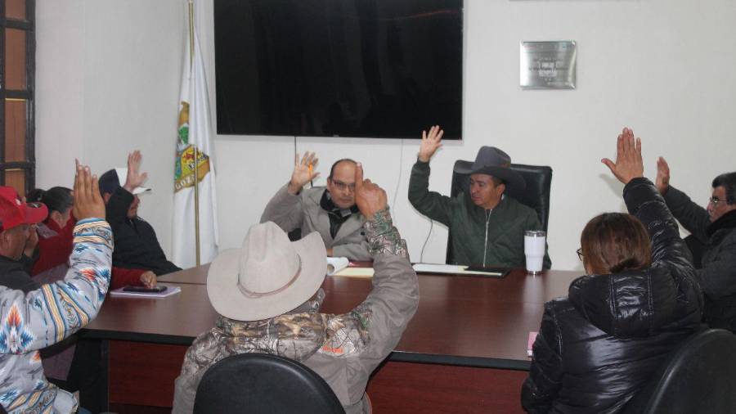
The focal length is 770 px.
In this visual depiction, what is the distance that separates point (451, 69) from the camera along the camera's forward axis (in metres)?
5.18

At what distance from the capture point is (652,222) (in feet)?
6.84

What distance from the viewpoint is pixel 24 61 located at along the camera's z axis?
4.67m

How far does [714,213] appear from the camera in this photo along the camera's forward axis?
3.49 m

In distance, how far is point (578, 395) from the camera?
1854 mm

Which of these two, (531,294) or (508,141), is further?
(508,141)

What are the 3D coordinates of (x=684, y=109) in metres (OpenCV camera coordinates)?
(2.03, -0.63, 4.93)

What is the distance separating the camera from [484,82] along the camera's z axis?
5227mm

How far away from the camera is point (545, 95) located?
5.12 meters

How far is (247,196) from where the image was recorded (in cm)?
582

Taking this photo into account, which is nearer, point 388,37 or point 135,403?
point 135,403

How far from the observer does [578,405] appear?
186 cm

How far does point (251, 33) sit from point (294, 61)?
0.40 m

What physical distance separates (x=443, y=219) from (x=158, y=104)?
8.20 ft

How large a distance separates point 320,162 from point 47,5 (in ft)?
6.78

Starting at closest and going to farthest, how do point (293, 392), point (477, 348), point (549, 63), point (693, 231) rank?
point (293, 392), point (477, 348), point (693, 231), point (549, 63)

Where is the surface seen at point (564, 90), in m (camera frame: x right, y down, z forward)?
(1.30, -0.77, 5.08)

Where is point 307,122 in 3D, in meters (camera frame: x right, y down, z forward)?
(-0.43, -0.61, 5.52)

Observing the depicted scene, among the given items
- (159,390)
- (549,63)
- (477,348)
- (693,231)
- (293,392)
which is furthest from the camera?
(549,63)

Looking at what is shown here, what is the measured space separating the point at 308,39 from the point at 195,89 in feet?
2.96

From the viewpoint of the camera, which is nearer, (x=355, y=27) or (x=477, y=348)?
(x=477, y=348)

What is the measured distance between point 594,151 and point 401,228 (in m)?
1.42

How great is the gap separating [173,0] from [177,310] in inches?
136
